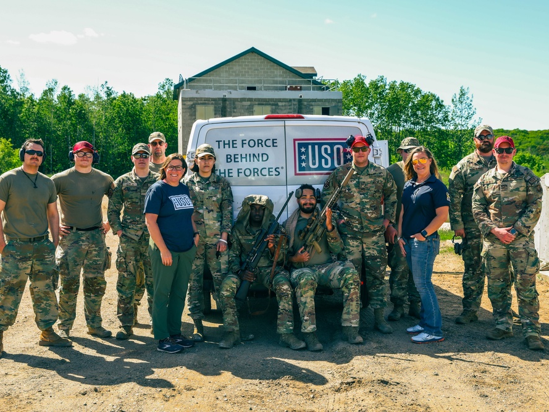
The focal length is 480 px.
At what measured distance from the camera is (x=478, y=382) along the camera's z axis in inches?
160

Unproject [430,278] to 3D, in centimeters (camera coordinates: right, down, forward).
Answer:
(167, 78, 512)

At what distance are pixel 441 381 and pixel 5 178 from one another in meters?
4.50

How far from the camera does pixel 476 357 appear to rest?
4.60m

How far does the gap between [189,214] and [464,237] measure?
3.29 metres

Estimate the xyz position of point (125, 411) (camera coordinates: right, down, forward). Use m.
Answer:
(-1.12, 1.55, 3.59)

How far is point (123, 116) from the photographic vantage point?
56.5 m

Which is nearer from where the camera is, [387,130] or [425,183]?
[425,183]

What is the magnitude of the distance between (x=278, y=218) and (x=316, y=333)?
4.37 feet

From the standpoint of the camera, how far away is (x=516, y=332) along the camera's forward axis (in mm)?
5359

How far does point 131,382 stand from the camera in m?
4.13

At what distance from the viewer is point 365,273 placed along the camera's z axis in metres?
5.51

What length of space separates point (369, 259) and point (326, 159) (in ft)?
4.11

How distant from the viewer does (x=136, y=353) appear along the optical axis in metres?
4.87

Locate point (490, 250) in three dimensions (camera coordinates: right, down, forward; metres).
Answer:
(2.29, 0.47, 5.09)

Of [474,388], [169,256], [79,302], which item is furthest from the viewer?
[79,302]

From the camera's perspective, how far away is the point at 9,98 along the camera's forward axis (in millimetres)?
54027

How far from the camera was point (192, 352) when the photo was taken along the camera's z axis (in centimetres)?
483

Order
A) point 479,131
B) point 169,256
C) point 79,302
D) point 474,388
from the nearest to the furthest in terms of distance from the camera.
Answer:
point 474,388 < point 169,256 < point 479,131 < point 79,302

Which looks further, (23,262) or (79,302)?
(79,302)

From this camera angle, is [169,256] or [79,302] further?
[79,302]

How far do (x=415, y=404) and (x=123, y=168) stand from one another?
5607 cm

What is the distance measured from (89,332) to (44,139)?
55280 millimetres
